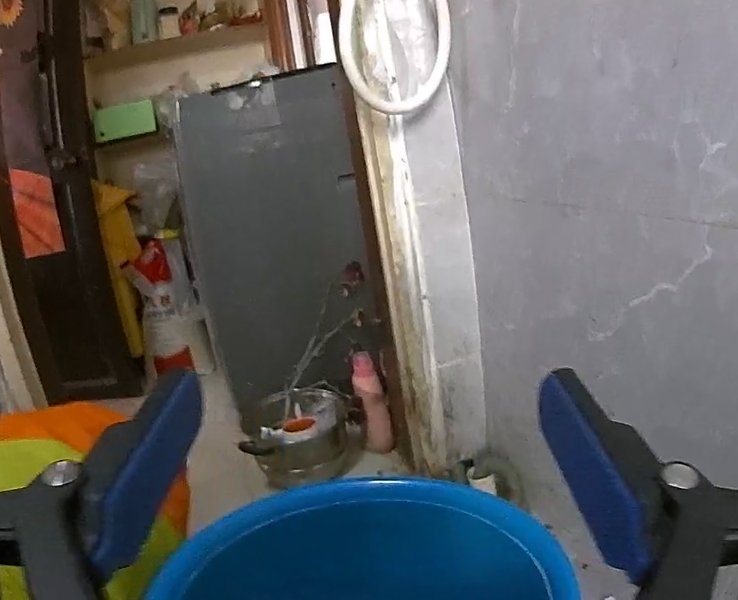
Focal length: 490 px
Is the spot at (361, 521) more in the foreground than the spot at (612, 446)? True or false?
false

How far away does the bucket near (360, 578) sit from the point where this was shot (centimetres)?
around 38.6 centimetres

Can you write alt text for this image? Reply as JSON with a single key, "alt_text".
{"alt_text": "A gripper's two blue pads above a round blue container, with a metal pot, a pink-topped bottle and a dark grey panel behind it, beside a grey veined wall."}

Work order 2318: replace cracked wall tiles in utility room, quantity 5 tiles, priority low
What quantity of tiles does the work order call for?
5 tiles

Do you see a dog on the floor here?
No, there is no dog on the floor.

checking depth order, the spot at (430, 505) or the spot at (115, 433) nearer the camera?
the spot at (115, 433)

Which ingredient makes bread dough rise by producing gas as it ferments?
Yeast

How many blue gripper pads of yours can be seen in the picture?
Two blue gripper pads can be seen.

